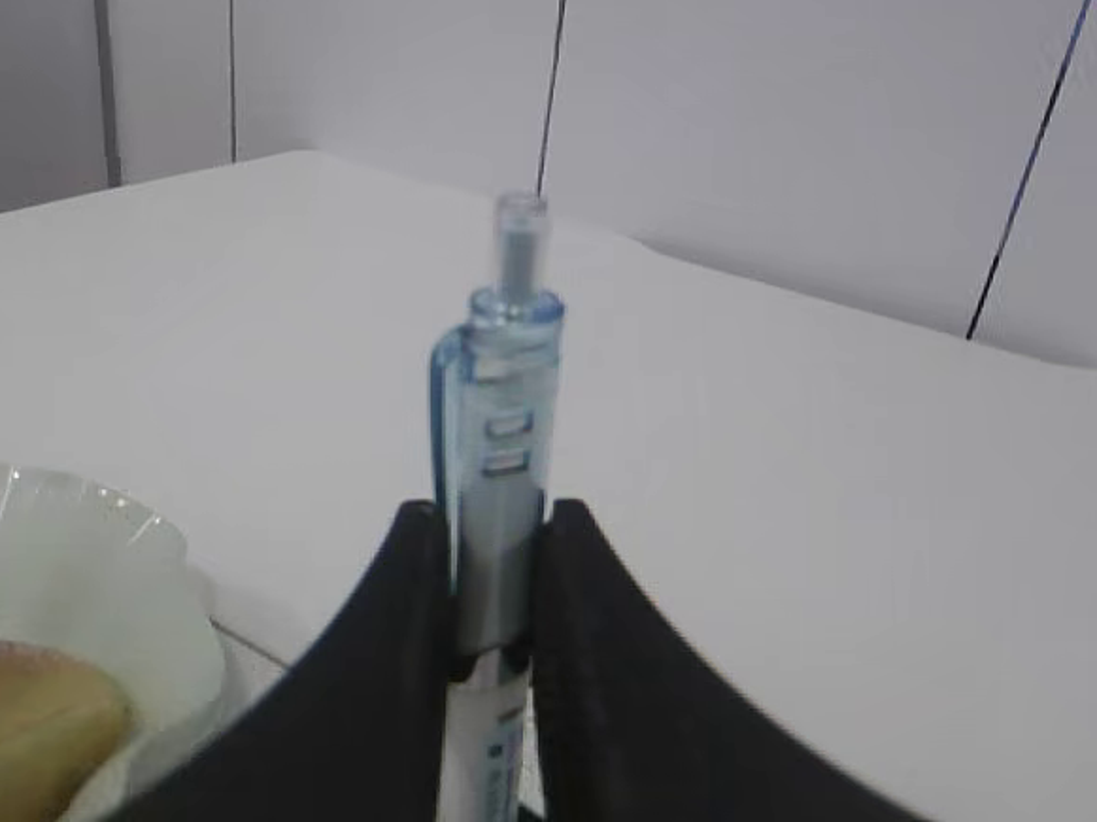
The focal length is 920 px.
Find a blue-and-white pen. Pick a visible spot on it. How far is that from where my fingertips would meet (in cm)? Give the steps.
Where the fingertips would meet: pixel (487, 526), depth ≈ 12.1 cm
Blue-and-white pen: pixel (495, 369), depth ≈ 10.3 cm
Ahead = object depth - fingertip depth = 10.3 - 12.1 = -1.8 cm
Right of the fingertips ≈ 0.1 cm
Down from the fingertips ≈ -2.1 cm
Total distance = √(ahead² + right² + down²) = √((-1.8)² + 0.1² + (-2.1)²) = 2.8 cm
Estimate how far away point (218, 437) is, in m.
0.500
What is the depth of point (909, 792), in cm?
33.2
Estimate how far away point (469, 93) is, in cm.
95.1
